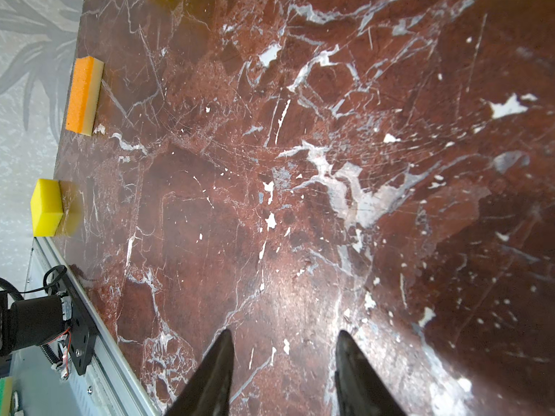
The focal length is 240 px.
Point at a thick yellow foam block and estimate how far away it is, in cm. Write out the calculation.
Position in the image: (46, 200)
Edges: (44, 179), (49, 236)
Span in the image = √((49 - 44)² + (236 - 179)²) = 57 px
True span ≈ 10.7 cm
Depth = focal length × true span / span in the image = 240 × 10.7 / 57 = 45.1 cm
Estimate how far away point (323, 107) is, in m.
0.164
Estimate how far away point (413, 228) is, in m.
0.129
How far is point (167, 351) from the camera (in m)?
0.245
